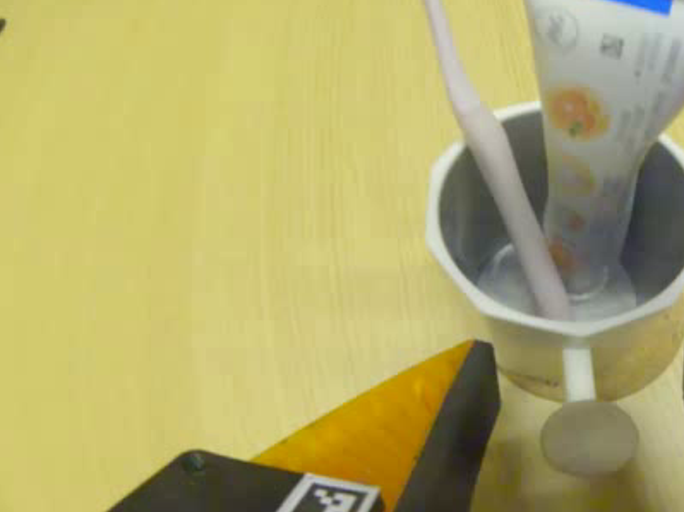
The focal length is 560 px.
If I'm looking through this camera, how far away is the surface at (636, 392)?
A. 20 cm
B. 49 cm
C. 32 cm
Answer:
A. 20 cm
If I'm looking through this camera, how far away is the surface at (422, 161)?
A. 28 cm
B. 62 cm
Answer:
A. 28 cm
I need to know: is the surface at (523, 74) nearer the camera than the surface at (390, 410) is?
A. Yes
B. No
Answer:
B. No
So how far away from us is the surface at (153, 281) in this picture?
A. 18 cm
B. 30 cm
Answer:
B. 30 cm
Taking depth into account, what's the distance between the surface at (422, 161) and the surface at (523, 74)?
A. 9 cm
B. 5 cm
Answer:
A. 9 cm
